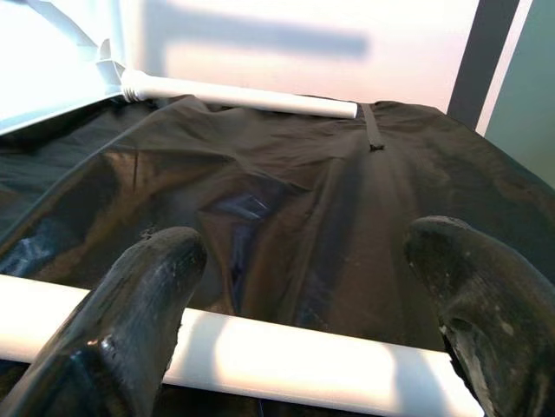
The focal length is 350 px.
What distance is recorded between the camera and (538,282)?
6.3 centimetres

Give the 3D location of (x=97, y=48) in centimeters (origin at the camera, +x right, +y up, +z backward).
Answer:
(-27.1, 23.4, -53.0)

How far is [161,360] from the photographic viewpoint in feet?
0.24

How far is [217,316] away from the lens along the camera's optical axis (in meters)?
0.15

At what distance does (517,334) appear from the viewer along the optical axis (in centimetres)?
6.0

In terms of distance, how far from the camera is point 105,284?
0.07 m

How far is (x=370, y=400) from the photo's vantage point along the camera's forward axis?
13.9 centimetres

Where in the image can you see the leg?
[286,352]

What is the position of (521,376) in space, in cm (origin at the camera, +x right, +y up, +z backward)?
(4.2, -3.0, -6.0)

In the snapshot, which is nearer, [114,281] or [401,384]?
[114,281]

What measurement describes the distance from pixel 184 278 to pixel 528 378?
0.07 meters

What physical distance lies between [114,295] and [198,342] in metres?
0.09

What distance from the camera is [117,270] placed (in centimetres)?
7.1

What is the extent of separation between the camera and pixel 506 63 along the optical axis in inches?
29.13

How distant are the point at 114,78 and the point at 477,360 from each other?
634 millimetres

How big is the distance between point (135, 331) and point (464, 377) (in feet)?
0.24

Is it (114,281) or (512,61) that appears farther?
(512,61)

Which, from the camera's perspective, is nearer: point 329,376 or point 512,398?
point 512,398
